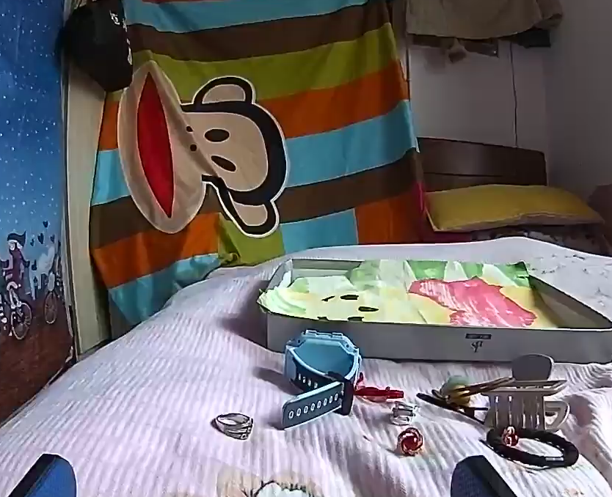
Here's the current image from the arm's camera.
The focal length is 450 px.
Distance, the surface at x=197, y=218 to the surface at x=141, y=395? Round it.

1.3 meters.

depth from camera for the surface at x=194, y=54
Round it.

1.8 meters.

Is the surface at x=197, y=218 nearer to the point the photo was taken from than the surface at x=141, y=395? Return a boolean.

False

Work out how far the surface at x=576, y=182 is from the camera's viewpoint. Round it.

1.7 meters.

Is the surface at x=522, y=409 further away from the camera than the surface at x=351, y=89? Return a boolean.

False

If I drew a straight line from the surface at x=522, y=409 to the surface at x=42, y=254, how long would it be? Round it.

1.2 meters.

